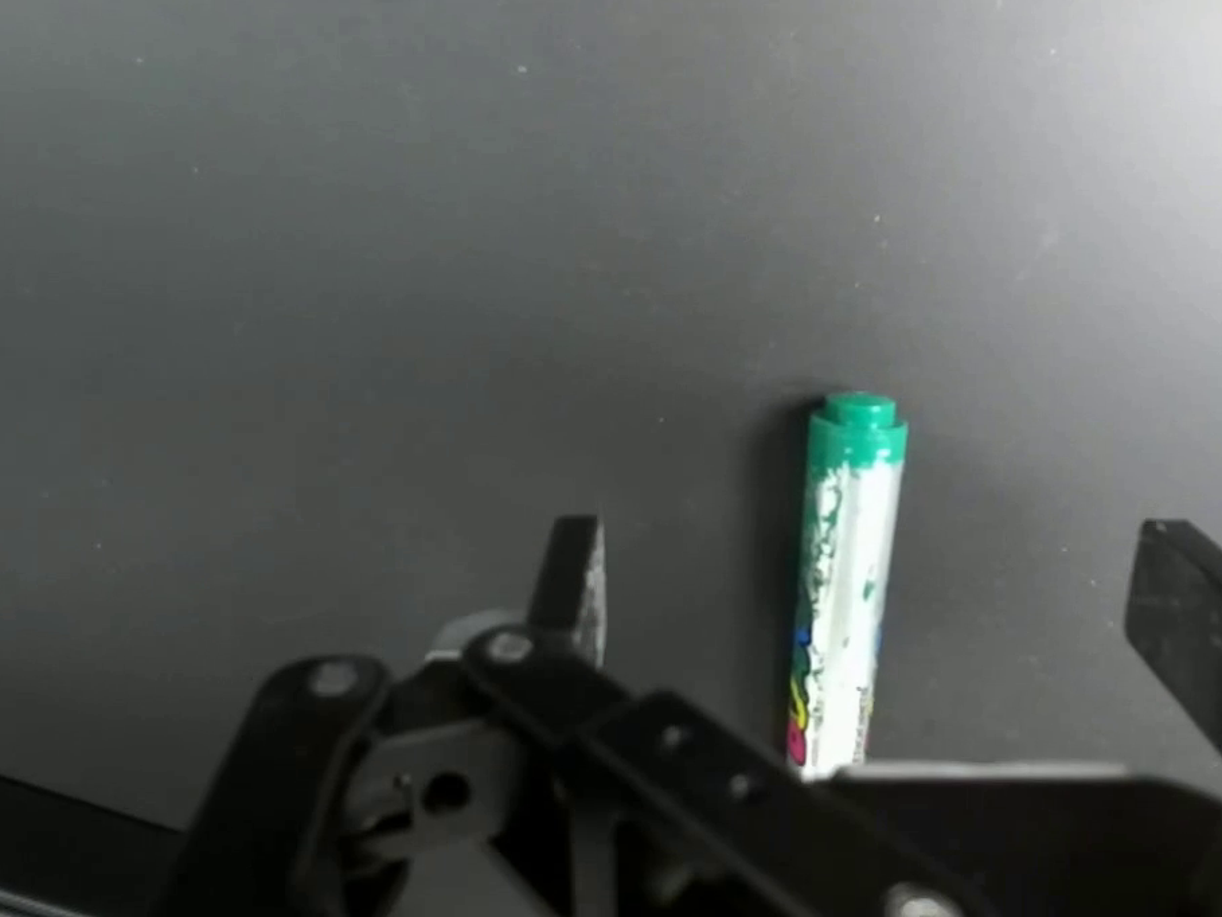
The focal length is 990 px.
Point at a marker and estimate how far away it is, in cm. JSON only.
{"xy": [859, 434], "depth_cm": 19.6}
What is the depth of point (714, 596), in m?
0.220
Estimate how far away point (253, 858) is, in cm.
8.3
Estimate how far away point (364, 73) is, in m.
0.192
